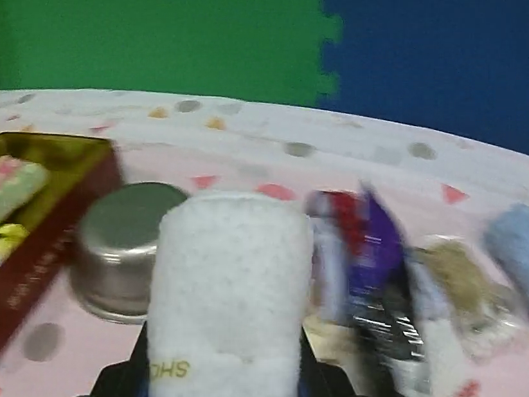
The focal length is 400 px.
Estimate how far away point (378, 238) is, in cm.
21.6
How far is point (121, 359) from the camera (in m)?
0.238
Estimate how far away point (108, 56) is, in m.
0.541
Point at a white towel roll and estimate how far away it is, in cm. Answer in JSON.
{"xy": [229, 309], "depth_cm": 9.3}
